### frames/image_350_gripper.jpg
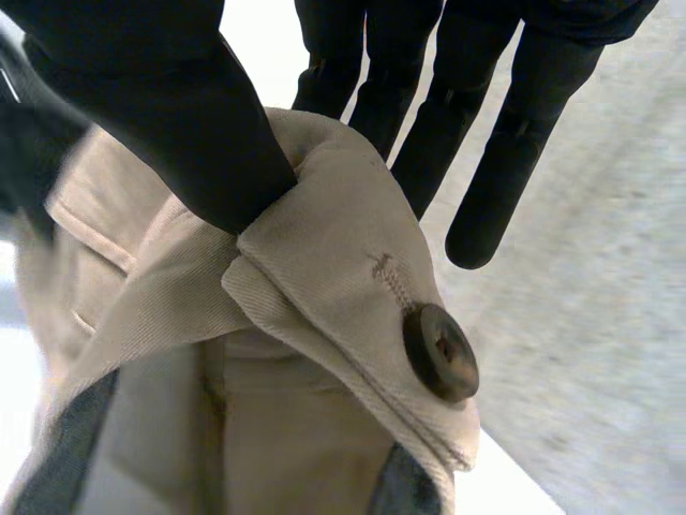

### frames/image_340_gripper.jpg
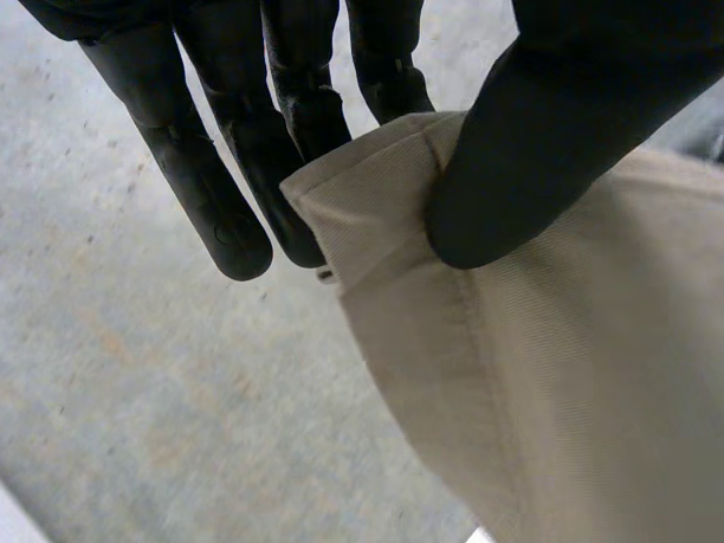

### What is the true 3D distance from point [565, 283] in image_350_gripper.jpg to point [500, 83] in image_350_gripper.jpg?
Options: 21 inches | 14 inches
14 inches

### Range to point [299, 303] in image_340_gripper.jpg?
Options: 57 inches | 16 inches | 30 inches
30 inches

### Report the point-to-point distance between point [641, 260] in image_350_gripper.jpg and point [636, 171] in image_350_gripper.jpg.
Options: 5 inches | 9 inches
5 inches

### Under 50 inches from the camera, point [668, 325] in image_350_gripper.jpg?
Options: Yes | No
Yes

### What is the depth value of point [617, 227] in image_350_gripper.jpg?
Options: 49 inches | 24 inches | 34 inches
24 inches

